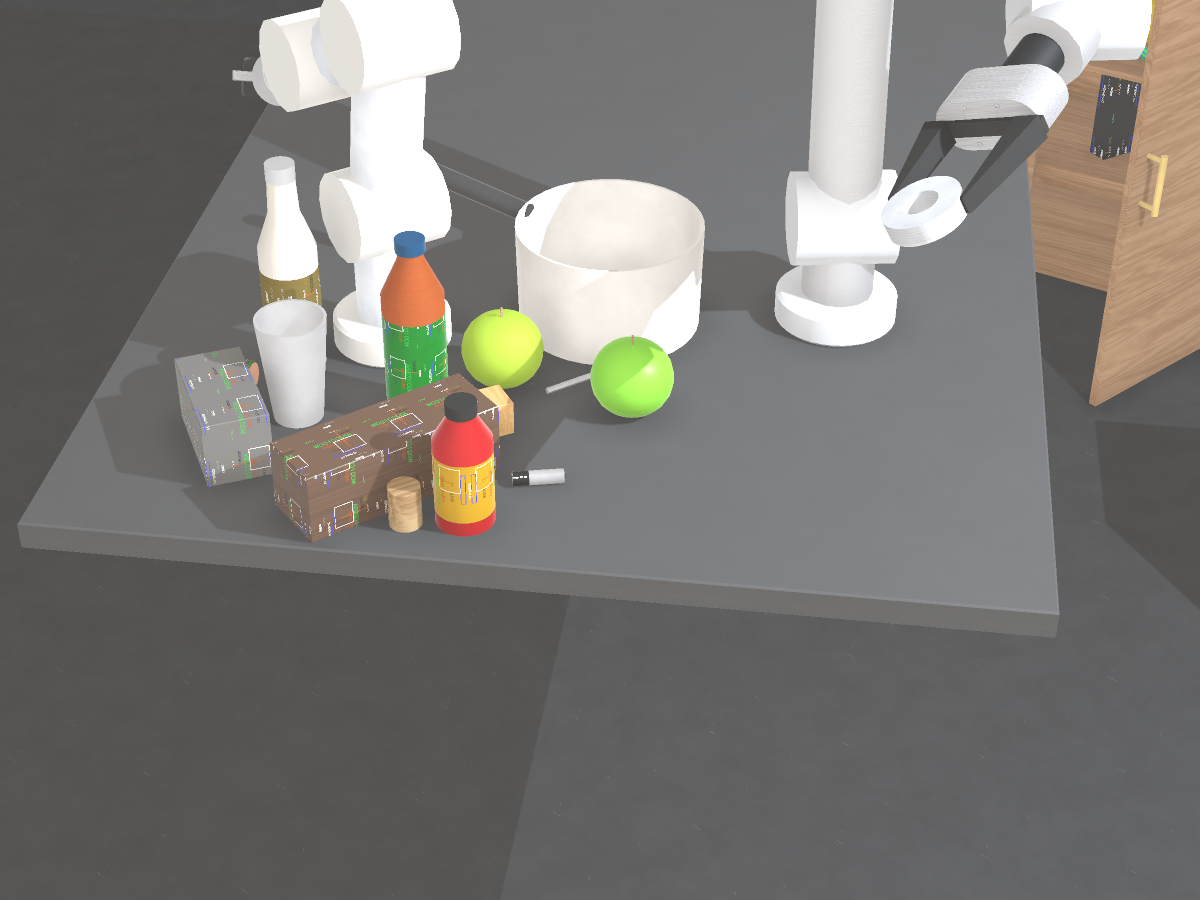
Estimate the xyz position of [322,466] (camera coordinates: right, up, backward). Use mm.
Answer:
(-254, -15, -1919)

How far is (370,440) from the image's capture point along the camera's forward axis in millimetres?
1953

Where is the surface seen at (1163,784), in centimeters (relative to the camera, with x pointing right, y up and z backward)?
(75.8, -45.0, -282.3)

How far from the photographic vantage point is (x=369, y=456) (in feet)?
6.344

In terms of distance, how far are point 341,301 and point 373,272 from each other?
0.094 meters

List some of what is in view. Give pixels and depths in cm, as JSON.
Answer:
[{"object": "cup", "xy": [293, 359], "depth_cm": 204.1}, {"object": "battery", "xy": [538, 477], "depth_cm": 201.1}]

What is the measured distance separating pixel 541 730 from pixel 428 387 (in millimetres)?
990

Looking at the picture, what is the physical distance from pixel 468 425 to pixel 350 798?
1.041 m

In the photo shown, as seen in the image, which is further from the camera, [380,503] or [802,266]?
[802,266]

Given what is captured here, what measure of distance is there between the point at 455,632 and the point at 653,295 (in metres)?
1.049

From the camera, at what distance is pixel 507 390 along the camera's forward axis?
215.5 centimetres

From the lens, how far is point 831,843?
273.2 centimetres

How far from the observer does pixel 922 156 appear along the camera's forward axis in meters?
1.812

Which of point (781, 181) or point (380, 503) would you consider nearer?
point (380, 503)

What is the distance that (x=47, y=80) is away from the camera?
4.595 meters

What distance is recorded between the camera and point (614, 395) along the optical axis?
2074mm

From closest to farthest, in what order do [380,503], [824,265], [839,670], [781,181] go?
[380,503]
[824,265]
[781,181]
[839,670]

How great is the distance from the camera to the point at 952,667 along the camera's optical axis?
9.895 ft
